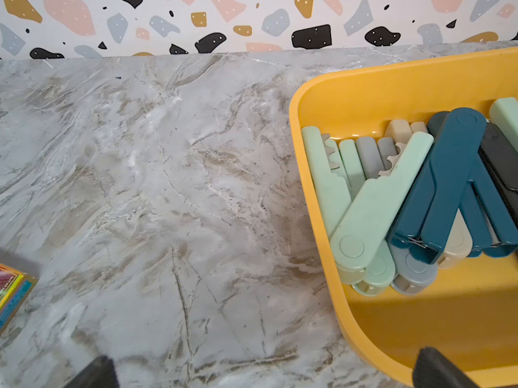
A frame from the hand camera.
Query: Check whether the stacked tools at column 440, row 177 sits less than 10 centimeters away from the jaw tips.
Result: No.
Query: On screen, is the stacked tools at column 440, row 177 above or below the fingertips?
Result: Above.
